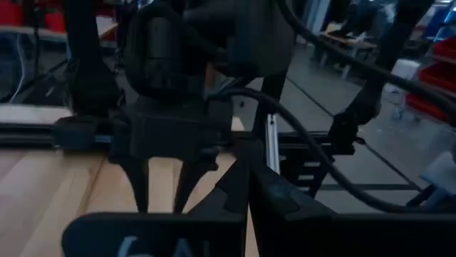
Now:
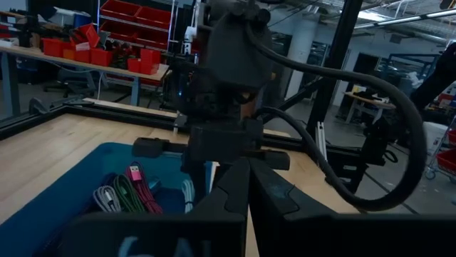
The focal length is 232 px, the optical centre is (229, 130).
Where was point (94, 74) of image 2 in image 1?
[17, 33]
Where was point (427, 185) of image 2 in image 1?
[394, 127]
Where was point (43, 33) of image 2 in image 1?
out of view
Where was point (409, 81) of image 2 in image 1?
[384, 14]
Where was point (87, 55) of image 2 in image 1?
out of view
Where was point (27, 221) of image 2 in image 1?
out of view
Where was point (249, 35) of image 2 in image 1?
moved
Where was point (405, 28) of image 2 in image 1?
out of view
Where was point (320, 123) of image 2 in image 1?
[272, 115]
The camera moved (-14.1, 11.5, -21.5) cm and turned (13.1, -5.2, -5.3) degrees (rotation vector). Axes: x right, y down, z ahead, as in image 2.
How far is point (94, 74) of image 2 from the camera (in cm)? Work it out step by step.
Match in image 1: (17, 33)
Lens distortion: small
Without the rotation = (17, 33) rotated by (-13.1, 5.2, 5.3) degrees = (71, 80)
Parallax in x = 71 - 94 = -23 px
Pixels from centre = 71 - 229 = -158 px
Depth = (focal length * move right - pixels from centre * move ahead) / parallax = (232 * (-14.1) - (-158) * (-21.5)) / (-23) = (-3271.2 - 3397) / (-23) = -6668.2 / (-23) = 289.9 cm
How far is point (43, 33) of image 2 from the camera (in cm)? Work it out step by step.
Match in image 1: out of view, so can't triangulate
Estimated depth ~ 215.0 cm
